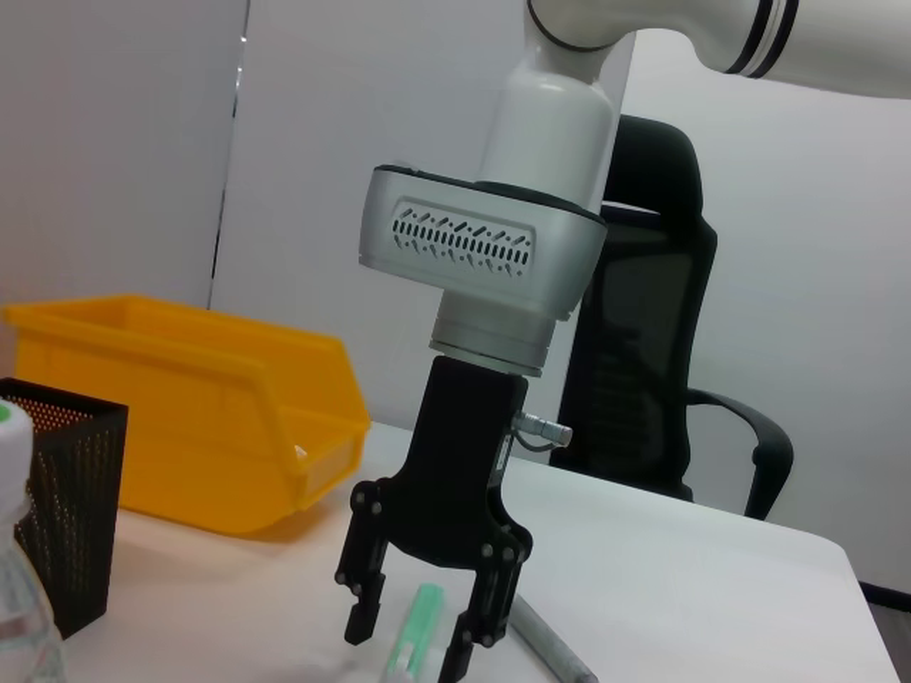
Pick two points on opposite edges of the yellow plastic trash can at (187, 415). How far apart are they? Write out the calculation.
True size: about 22.7 cm
Endpoints: (32, 382), (362, 454)
Size in pixels = sqrt((362 - 32)^2 + (454 - 382)^2) = 338 px
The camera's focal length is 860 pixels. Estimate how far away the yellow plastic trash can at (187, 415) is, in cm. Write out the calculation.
Distance from the camera = focal length * true size / size in pixels = 860 * 22.7 / 338 = 57.8 cm
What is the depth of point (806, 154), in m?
2.451
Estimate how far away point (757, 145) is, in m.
2.474
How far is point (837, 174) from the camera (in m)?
2.442
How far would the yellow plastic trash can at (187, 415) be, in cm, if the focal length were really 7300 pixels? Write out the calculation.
Distance from the camera = focal length * true size / size in pixels = 7300 * 22.7 / 338 = 490.3 cm
